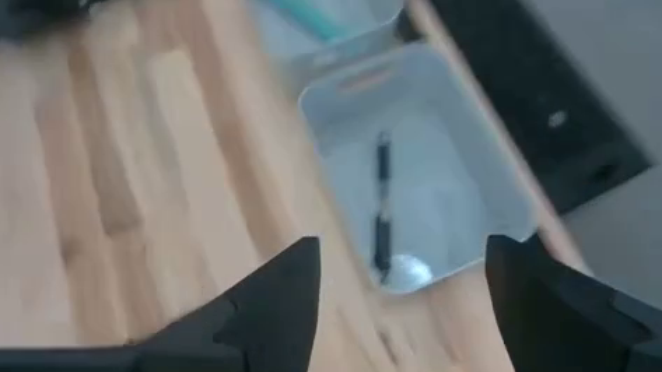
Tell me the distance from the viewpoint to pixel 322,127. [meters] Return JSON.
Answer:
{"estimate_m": 0.455}
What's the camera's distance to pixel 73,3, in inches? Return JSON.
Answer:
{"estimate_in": 21.1}
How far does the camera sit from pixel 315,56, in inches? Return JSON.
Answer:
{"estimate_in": 16.2}
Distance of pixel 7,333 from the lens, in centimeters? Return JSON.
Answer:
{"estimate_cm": 43.3}
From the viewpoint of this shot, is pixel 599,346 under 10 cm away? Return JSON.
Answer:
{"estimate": true}
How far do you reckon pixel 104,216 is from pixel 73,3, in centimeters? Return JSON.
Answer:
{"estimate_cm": 26.2}
